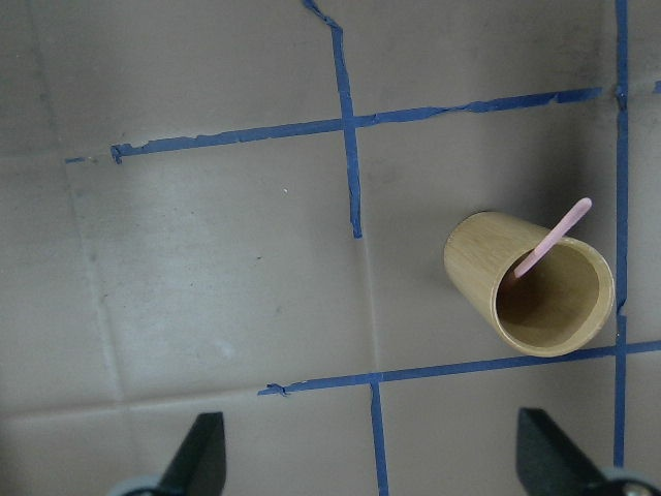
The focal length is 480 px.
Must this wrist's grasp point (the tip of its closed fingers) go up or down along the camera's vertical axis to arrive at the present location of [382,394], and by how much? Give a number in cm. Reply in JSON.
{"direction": "down", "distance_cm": 8.4}

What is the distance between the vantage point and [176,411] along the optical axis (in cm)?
46.4

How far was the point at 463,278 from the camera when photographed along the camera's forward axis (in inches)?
14.91

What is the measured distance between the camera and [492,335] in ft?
1.477

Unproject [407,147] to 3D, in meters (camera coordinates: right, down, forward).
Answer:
(0.062, -0.085, 0.416)

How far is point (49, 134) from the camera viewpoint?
412 mm

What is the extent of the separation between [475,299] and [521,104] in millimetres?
179

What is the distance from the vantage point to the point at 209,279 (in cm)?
43.8

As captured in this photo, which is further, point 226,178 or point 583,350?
point 583,350

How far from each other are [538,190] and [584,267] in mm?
114

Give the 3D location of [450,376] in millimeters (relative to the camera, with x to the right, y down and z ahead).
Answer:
(110, 127, 459)

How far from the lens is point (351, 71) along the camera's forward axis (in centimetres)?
40.3

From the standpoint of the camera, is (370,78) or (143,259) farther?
(143,259)

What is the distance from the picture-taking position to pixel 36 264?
1.424 feet

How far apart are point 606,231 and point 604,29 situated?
173 millimetres

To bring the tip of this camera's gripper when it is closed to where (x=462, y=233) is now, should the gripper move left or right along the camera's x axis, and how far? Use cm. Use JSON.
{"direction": "right", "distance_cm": 9.6}

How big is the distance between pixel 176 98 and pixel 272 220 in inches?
5.17

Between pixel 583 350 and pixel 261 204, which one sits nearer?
pixel 261 204

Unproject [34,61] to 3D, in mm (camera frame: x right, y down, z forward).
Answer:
(-255, -155, 400)

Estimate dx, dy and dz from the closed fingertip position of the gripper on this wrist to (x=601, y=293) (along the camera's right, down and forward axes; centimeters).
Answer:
(16.5, -2.7, 15.7)

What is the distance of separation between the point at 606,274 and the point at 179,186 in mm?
341

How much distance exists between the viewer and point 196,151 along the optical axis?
1.362ft

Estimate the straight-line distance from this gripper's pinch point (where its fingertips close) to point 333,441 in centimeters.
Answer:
34.0

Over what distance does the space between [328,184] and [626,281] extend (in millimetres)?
290

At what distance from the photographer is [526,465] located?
0.455 feet
